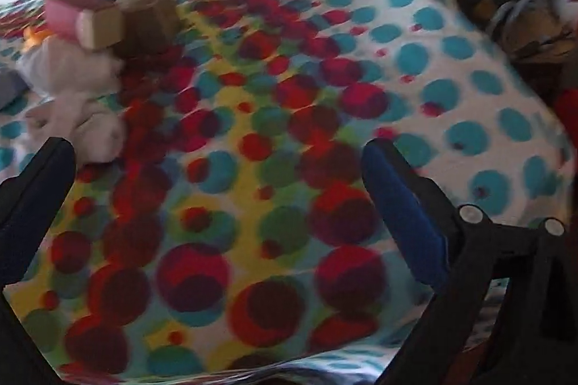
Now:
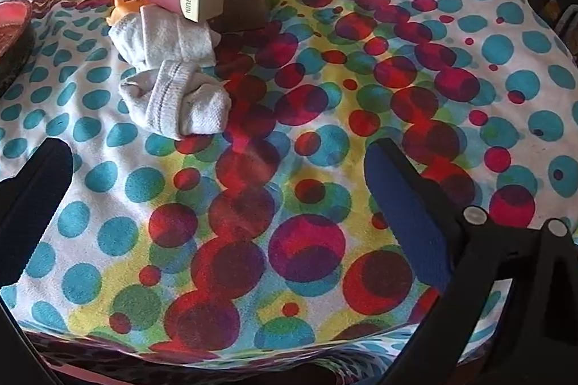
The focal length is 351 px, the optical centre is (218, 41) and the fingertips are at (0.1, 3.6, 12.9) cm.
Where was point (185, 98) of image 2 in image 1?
[77, 129]
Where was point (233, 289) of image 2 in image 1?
[123, 316]
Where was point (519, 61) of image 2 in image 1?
[437, 69]
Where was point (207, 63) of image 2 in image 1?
[108, 91]
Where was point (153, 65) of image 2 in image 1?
[55, 95]
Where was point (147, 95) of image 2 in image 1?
[45, 126]
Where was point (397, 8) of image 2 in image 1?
[306, 23]
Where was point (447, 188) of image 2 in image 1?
[344, 213]
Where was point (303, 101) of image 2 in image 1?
[197, 126]
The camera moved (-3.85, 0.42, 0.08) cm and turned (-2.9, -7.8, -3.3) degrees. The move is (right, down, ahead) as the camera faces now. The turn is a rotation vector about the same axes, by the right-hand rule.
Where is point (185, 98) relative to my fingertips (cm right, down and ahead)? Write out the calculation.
Match in image 1: (77, 129)
Lens distortion: too large to triangulate
Depth ≈ 19.6 cm
Right of the camera = (x − centre x) × depth / focal length = (185 − 218) × 19.6 / 351 = -1.8 cm
Down from the camera = (y − centre y) × depth / focal length = (98 − 41) × 19.6 / 351 = 3.2 cm
From the fingertips = (right, down, depth) − fingertips = (-1.8, 3.2, 19.6) − (0.1, 3.6, 12.9) = (-1.9, -0.4, 6.7) cm
Between the fingers? no
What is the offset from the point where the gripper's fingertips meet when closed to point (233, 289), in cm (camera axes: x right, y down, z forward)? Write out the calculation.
Match in image 1: (123, 316)
Lens distortion: too large to triangulate
Depth ≈ 12.4 cm
Right of the camera ≈ 0.7 cm
Down from the camera ≈ 10.8 cm
From the fingertips = (right, down, depth) − fingertips = (0.7, 10.8, 12.4) − (0.1, 3.6, 12.9) = (0.6, 7.2, -0.5) cm
Between the fingers? no
